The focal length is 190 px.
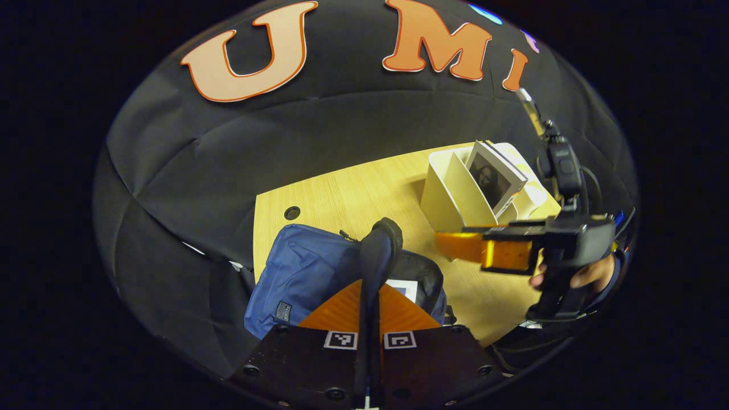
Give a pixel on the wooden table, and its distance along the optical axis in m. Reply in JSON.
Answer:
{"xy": [353, 193], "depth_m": 0.607}

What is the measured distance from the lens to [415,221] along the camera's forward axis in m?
0.52

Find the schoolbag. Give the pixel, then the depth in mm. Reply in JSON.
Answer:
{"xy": [304, 274], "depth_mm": 344}

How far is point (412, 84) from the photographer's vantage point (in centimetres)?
39.3

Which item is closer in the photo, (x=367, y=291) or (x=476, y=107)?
(x=367, y=291)

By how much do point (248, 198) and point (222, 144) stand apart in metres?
0.28

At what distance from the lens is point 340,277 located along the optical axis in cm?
34.5

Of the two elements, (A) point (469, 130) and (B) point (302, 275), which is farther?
(A) point (469, 130)

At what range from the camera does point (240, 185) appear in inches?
21.08

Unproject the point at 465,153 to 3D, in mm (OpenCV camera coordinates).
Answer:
(279, -169, 426)

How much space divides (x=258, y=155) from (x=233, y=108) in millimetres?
195

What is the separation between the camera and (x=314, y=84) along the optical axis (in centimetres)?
33.1

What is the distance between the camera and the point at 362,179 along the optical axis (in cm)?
64.4

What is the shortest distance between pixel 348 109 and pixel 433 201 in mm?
371

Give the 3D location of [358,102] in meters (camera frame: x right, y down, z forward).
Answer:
(-0.015, -0.327, 0.420)

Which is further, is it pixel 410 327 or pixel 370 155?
pixel 370 155

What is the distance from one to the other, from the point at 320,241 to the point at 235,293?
0.52 meters

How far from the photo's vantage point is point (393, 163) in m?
0.68

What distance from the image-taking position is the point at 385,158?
0.69 metres
